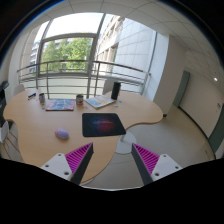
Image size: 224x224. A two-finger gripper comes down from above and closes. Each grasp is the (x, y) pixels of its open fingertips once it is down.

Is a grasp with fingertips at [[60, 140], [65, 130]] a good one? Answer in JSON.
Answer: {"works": true}

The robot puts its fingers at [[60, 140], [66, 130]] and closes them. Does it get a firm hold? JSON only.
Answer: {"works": true}

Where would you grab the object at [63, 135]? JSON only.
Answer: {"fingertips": [[62, 140], [67, 131]]}

